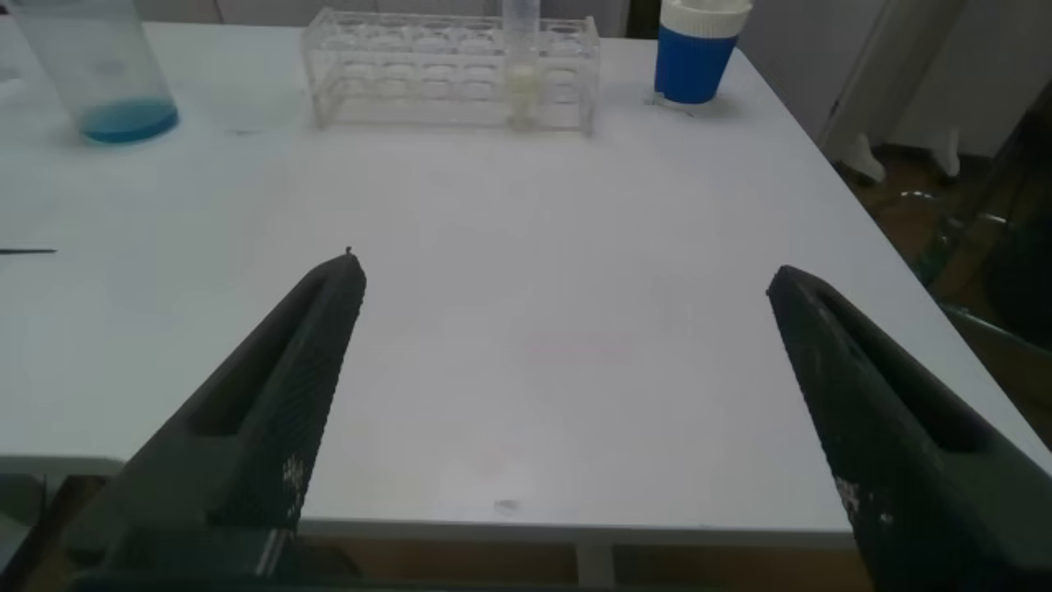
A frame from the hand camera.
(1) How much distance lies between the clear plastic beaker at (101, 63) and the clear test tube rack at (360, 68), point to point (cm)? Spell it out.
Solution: nineteen centimetres
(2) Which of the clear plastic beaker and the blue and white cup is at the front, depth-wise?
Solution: the clear plastic beaker
